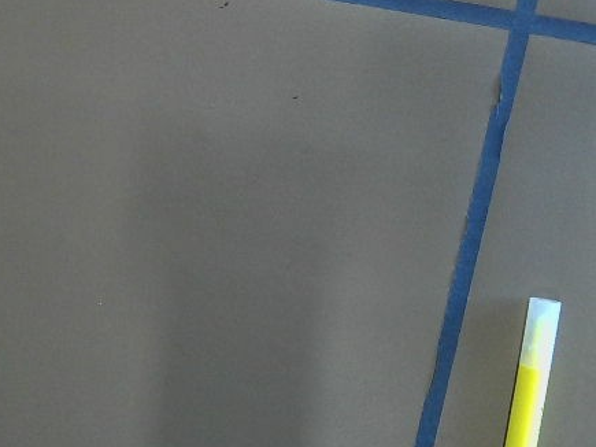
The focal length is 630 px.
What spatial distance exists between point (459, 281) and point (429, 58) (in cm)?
12.1

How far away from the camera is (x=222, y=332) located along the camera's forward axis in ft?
1.178

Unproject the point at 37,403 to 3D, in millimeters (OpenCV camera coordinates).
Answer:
(-155, 107, 374)

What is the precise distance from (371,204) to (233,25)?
12.6cm

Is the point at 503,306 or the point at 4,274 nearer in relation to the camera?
the point at 503,306

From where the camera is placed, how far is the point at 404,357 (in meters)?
0.347

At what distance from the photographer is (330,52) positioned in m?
0.349

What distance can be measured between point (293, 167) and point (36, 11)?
0.177m

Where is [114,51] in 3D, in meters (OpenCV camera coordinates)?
(-0.105, -0.098, 0.364)

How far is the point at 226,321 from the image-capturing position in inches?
14.13

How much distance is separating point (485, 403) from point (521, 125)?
0.494ft

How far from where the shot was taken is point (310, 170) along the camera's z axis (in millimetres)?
351

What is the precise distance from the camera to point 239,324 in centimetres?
35.8

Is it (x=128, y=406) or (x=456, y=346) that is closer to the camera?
(x=456, y=346)

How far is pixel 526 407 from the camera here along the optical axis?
0.336 metres

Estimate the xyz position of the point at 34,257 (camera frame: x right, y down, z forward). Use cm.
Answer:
(-15.5, 2.0, 37.3)

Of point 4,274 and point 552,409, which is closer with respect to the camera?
point 552,409

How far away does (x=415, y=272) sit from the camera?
345 mm

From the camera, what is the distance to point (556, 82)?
334mm

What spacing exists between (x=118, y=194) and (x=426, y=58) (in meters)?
0.188

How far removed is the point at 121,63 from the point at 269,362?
19.0cm
